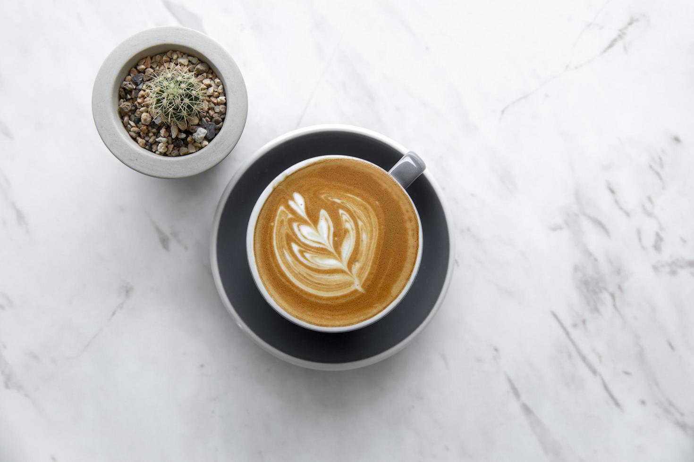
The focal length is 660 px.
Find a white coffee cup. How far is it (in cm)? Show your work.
Position in the image: (398, 174)
Edge pixels: (264, 296), (423, 163)
Span in the image = √((423 − 264)² + (296 − 163)²) = 207 px
Real span ≈ 11.7 cm
Depth = focal length × real span / span in the image = 660 × 11.7 / 207 = 37.3 cm
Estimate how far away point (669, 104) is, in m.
0.44
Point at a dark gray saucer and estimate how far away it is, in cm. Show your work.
Position in the image: (288, 331)
Edge pixels: (255, 156), (398, 350)
Span in the image = √((398 − 255)² + (350 − 156)²) = 241 px
Real span ≈ 14.3 cm
Depth = focal length × real span / span in the image = 660 × 14.3 / 241 = 39.2 cm
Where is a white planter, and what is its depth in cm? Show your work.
Position in the image: (153, 48)
Edge pixels: (93, 92), (247, 111)
Span in the image = √((247 − 93)² + (111 − 92)²) = 155 px
Real span ≈ 8.6 cm
Depth = focal length × real span / span in the image = 660 × 8.6 / 155 = 36.6 cm
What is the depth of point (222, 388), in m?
0.42
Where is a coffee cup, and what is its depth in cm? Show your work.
Position in the image: (336, 240)
Edge pixels: (274, 308), (416, 154)
Span in the image = √((416 − 274)² + (308 − 154)²) = 209 px
Real span ≈ 11.5 cm
Depth = focal length × real span / span in the image = 660 × 11.5 / 209 = 36.3 cm
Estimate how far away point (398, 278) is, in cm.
36.1
